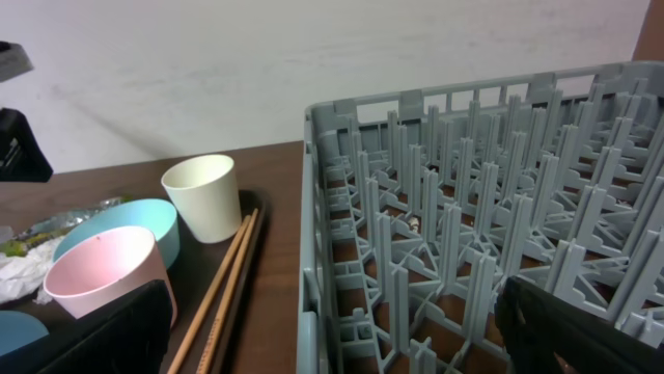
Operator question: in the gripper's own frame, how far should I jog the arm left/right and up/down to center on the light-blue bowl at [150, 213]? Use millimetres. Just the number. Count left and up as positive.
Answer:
[+208, -119]
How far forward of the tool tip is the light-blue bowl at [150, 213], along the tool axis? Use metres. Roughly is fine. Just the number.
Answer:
0.27
